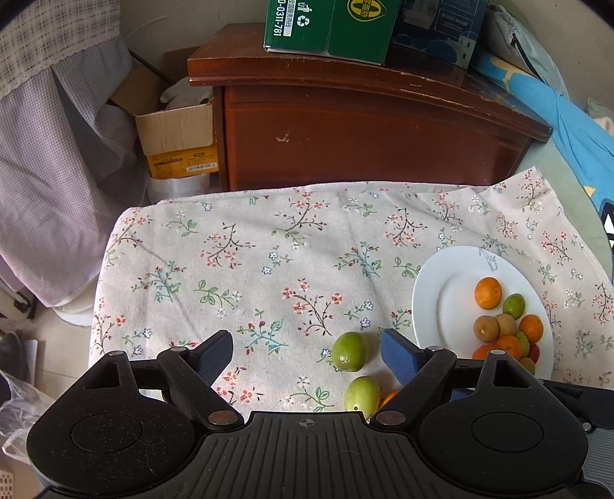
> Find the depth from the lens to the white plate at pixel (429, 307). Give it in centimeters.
25.8 centimeters
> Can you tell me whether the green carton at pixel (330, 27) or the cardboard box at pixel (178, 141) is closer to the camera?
the green carton
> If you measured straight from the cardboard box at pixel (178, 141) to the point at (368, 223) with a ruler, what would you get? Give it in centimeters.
31.3 centimeters
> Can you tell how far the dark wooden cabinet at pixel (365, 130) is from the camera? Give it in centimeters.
29.5 centimeters
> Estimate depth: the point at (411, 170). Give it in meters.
0.356 meters
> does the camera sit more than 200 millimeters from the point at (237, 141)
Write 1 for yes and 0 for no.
1
